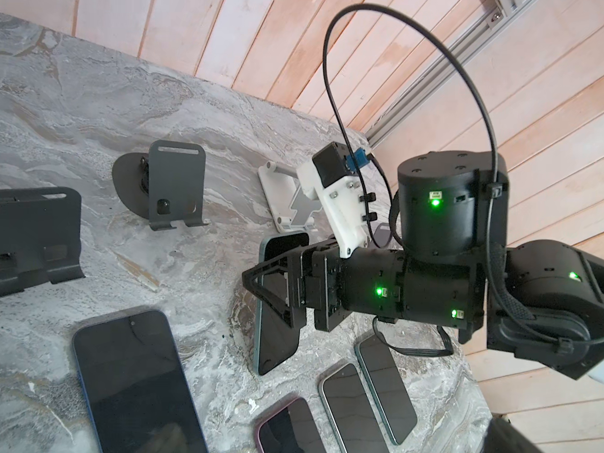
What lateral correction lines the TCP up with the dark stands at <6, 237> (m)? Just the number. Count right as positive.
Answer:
-0.203
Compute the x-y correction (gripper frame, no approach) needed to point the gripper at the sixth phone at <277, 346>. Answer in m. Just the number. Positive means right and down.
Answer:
[-0.063, 0.156]
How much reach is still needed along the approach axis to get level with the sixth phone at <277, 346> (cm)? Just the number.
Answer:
22.2
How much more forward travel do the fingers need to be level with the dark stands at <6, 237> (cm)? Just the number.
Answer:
11.9
